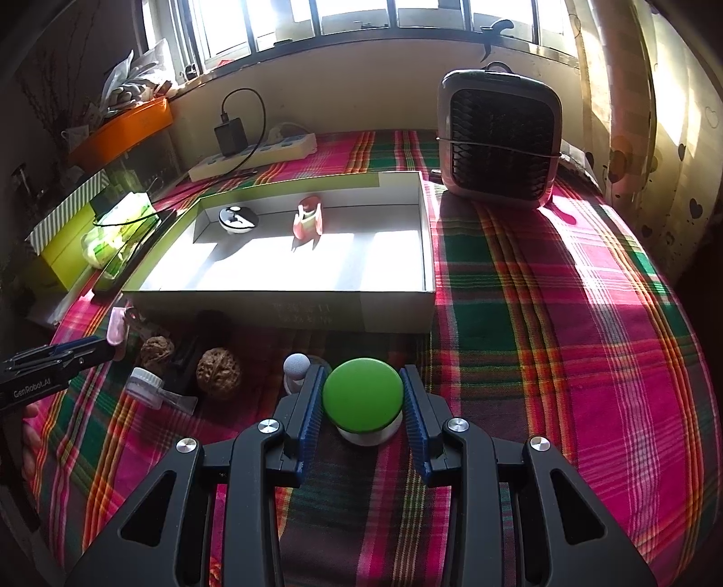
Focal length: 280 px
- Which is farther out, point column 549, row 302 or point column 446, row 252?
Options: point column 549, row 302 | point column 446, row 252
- point column 446, row 252
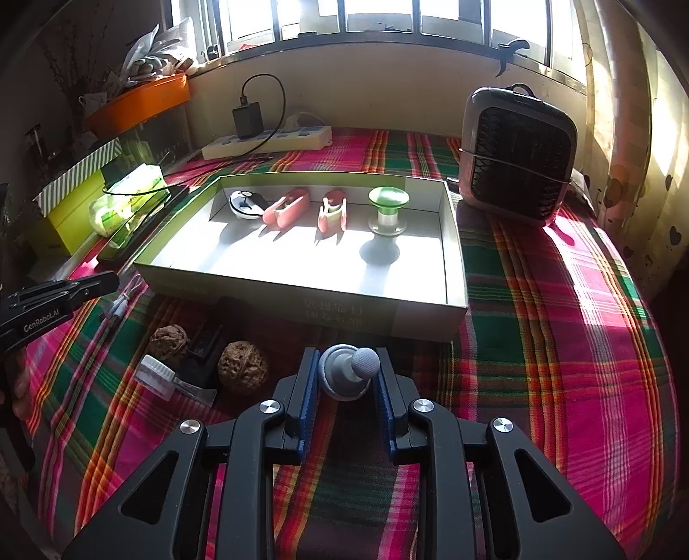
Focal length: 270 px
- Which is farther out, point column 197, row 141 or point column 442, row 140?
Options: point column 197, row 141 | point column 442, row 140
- point column 197, row 141
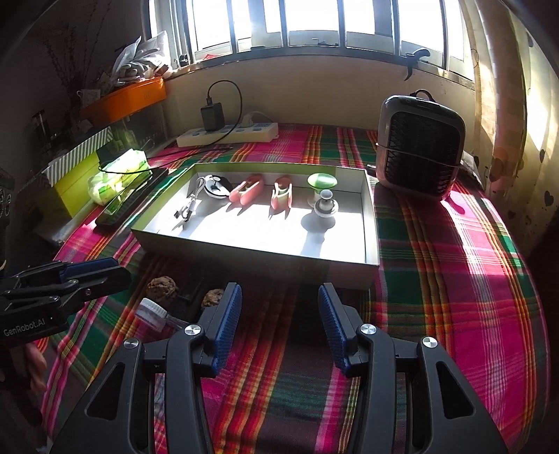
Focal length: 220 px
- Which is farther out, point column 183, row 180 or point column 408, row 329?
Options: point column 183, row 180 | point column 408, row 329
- point column 183, row 180
